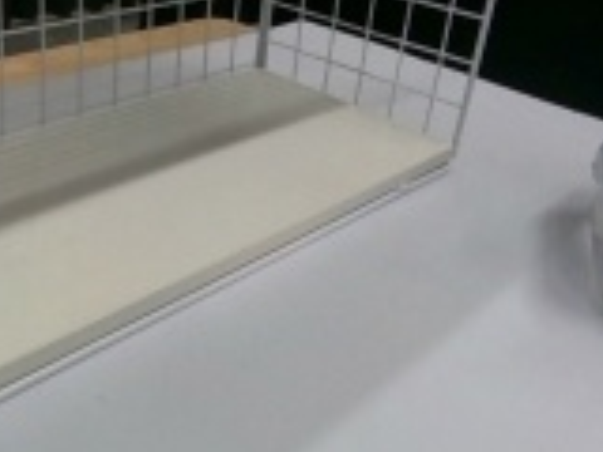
1. Guess how far point (x=65, y=137) is from the lens. Give it in m.
Roughly 0.431 meters
2. Looking at this photo, what's the depth of point (x=194, y=337)? Give it in m.
Roughly 0.322 meters
3. Quick one: point (x=582, y=325) nearer the lens than point (x=179, y=348)? (Y/N)
N
4. What distance separates point (x=277, y=190) from the camera? Give it in m.
Roughly 0.412 meters
5. How far apart are point (x=243, y=118) and point (x=277, y=190) in real space, point to point? Give it in m.
Roughly 0.089 meters
6. Find the distance between point (x=454, y=250) and the camera. Give it in m.
Roughly 0.414 meters
